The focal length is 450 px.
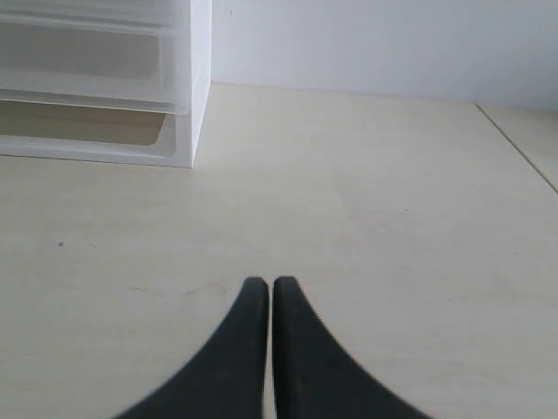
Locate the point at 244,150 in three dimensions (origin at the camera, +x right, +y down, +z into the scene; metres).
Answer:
(-0.039, -0.066, 0.498)

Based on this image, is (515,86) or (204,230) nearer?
(204,230)

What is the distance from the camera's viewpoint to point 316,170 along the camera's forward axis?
1.563 feet

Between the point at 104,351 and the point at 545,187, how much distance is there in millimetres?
462

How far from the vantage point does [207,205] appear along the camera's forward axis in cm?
41.3

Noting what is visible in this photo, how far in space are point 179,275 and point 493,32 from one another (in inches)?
21.29

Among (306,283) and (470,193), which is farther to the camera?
(470,193)

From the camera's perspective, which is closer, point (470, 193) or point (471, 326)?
point (471, 326)

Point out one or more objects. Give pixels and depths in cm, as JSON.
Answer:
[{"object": "cabinet", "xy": [196, 89], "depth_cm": 45.9}]

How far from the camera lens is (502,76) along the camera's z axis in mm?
649

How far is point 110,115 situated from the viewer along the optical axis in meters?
0.52

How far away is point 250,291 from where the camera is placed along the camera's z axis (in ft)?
0.35

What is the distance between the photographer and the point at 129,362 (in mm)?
279

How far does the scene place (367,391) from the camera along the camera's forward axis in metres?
0.07

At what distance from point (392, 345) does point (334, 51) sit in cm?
44.1

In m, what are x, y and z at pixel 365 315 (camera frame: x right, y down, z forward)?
(0.062, 0.075, 0.325)

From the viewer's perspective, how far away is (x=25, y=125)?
1.559 ft

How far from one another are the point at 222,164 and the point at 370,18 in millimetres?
301
